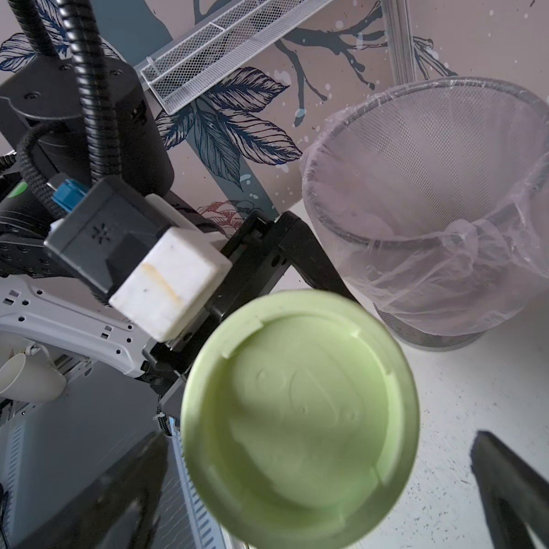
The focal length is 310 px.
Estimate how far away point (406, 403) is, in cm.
10.0
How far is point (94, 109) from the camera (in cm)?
11.1
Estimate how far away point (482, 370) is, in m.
0.42
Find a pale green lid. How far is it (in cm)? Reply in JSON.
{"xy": [301, 408], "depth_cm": 10.7}
